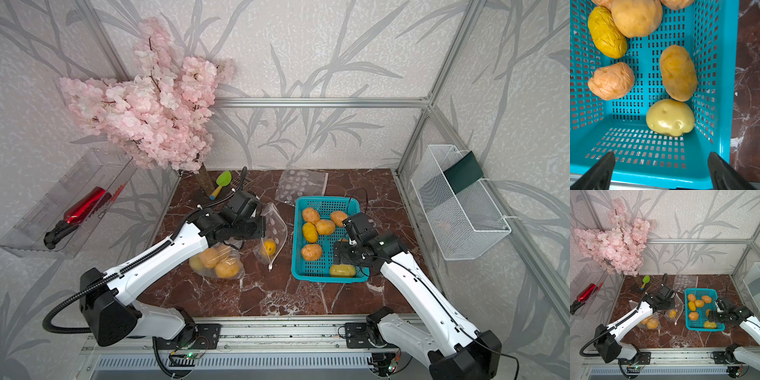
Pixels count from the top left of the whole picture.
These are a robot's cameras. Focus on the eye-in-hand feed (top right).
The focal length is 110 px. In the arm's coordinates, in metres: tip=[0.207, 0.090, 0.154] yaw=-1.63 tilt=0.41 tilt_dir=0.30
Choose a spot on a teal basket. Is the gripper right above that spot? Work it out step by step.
Teal basket: pixel (660, 178)
Going straight down, the gripper lands at: (669, 122)
Offset right in the picture ≈ -0.008 m
Offset up in the picture ≈ -0.060 m
Picture right, in the arm's axes = (cos(yaw), sin(yaw)) = (cos(-1.63), sin(-1.63)) = (-0.059, -0.998)
Picture up, in the arm's axes = (-sin(yaw), cos(yaw)) = (0.998, -0.059)
Move = offset right * picture right + offset up * picture up = -0.008 * (-0.059, -0.998) + (-0.060) * (0.998, -0.059) = (-0.059, 0.012) m
New position = tip + move = (0.207, 0.090) + (-0.059, 0.012) = (0.148, 0.102) m
Distance to move = sqrt((-0.059)^2 + 0.012^2) = 0.060 m
Lined up (within 0.02 m)? 0.060 >= 0.02, so no
